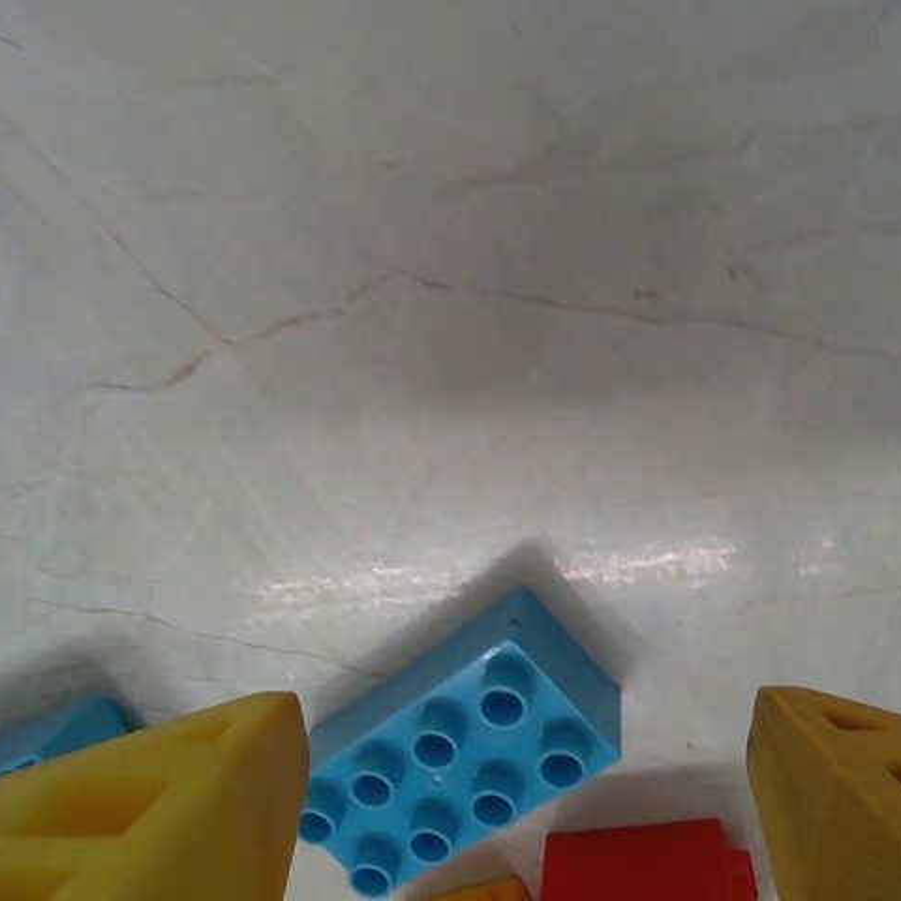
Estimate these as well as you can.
(1) Which side, right or left, should the arm veer to avoid clipping the red lego at (x=669, y=862)?
Solution: Left.
(2) Reading this image like a line of English text, which would you reach first, the blue brick at (x=503, y=717) or the red lego at (x=669, y=862)?
Solution: The blue brick.
